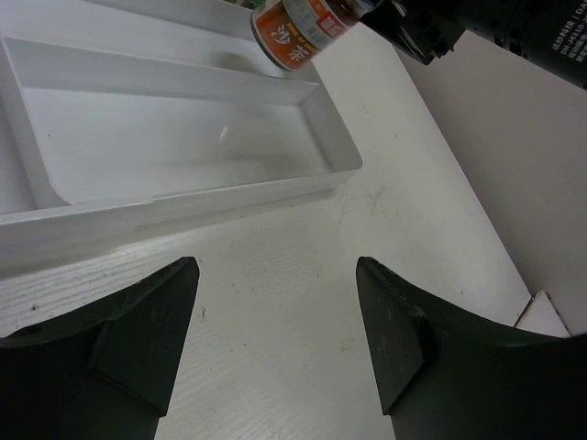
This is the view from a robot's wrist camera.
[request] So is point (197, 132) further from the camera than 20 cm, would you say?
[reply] yes
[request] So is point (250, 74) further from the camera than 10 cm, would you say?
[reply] yes
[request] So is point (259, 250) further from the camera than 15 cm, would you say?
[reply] yes
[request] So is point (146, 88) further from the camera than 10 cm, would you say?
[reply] yes
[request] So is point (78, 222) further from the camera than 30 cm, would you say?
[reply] no
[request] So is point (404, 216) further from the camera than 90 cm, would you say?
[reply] no
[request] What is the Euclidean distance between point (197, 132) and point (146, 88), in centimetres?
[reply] 5 cm
